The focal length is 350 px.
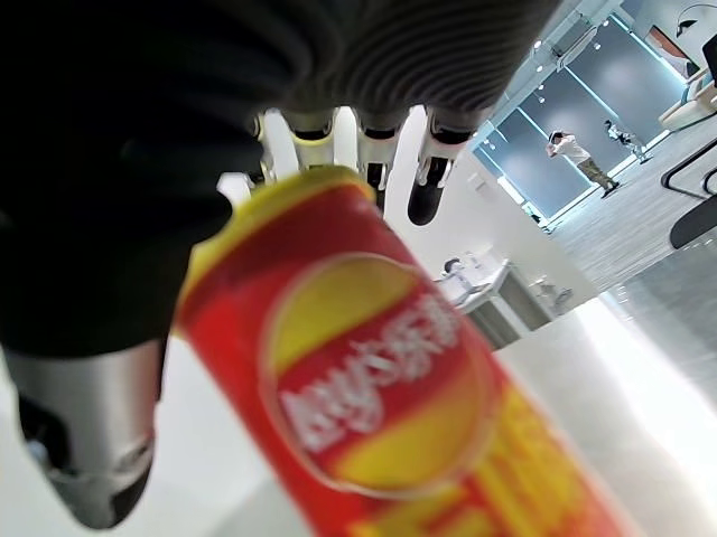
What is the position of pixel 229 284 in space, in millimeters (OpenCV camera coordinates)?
(-27, 0, 85)

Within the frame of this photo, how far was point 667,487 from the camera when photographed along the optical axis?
21.4 centimetres

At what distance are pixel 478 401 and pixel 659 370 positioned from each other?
0.30m

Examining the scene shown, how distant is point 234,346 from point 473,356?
56mm

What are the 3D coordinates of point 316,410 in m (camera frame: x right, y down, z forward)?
(-0.006, 0.028, 0.080)

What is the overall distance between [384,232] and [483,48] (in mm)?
43

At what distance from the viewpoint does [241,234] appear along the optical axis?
8.6cm

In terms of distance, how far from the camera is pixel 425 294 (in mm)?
86

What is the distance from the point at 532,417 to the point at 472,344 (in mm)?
22

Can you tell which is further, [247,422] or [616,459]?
[616,459]

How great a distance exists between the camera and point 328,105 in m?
0.08

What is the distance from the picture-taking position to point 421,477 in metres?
0.08

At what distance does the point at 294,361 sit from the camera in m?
0.08

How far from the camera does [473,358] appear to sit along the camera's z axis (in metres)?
0.08

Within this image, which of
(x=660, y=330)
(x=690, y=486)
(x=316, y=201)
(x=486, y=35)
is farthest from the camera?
(x=660, y=330)

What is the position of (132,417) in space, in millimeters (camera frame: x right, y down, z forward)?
(-39, 25, 66)

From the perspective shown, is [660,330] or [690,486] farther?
[660,330]

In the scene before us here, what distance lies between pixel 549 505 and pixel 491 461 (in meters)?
0.02

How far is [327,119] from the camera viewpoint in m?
0.12

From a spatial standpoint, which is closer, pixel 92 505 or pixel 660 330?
pixel 92 505

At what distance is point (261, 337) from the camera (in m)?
0.08

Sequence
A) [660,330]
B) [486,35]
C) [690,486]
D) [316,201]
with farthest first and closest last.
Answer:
[660,330] → [690,486] → [316,201] → [486,35]

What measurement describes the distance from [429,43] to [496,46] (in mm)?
14
